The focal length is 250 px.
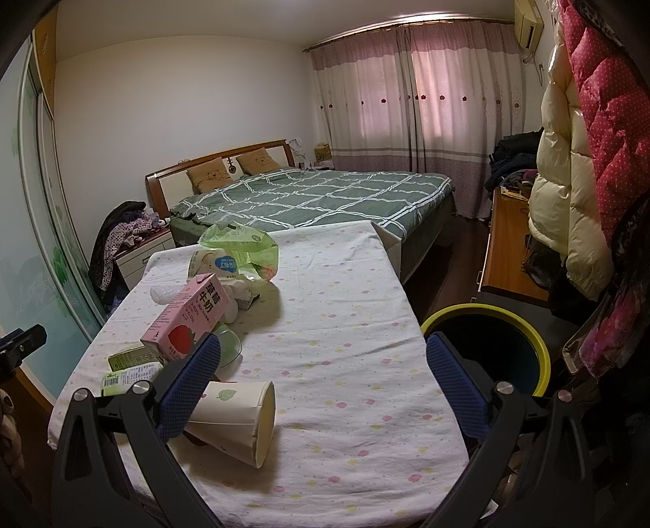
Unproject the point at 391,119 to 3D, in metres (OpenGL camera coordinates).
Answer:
(0.879, 1.861, -2.705)

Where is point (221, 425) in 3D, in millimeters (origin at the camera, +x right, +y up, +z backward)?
(-82, -129, -159)

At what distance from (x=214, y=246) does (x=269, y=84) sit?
10.980ft

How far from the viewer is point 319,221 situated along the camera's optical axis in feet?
4.072

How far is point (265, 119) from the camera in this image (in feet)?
9.131

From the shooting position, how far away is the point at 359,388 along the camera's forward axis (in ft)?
0.803

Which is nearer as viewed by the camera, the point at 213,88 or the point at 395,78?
the point at 213,88

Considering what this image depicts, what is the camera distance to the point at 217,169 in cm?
233.7

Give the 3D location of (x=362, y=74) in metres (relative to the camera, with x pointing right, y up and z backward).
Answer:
(0.533, 2.552, -2.603)

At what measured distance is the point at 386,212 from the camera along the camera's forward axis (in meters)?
1.236

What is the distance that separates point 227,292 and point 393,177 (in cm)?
204.9

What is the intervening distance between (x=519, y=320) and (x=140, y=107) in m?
3.013

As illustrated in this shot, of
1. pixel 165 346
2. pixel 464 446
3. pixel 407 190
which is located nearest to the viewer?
pixel 464 446

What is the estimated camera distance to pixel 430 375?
0.793ft

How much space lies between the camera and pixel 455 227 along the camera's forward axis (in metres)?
2.412

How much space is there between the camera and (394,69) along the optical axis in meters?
2.322

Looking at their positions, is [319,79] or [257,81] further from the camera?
[319,79]

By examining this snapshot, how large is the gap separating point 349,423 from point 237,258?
0.279 m

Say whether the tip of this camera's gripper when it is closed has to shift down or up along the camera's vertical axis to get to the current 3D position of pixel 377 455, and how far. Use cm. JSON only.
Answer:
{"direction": "down", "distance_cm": 13.5}

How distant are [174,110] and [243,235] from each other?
103.32 inches

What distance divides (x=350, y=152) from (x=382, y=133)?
0.566m

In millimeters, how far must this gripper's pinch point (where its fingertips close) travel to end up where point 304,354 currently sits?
186

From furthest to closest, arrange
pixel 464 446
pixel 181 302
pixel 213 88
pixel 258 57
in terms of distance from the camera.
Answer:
pixel 258 57
pixel 213 88
pixel 181 302
pixel 464 446

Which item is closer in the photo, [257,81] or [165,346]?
[165,346]

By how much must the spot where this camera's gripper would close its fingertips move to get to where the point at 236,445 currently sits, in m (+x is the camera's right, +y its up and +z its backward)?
(-0.070, -0.108, -0.023)

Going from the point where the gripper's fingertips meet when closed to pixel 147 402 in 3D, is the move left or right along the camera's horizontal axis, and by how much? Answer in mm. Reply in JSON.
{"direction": "left", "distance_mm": 59}

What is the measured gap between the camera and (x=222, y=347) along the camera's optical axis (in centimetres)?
27.8
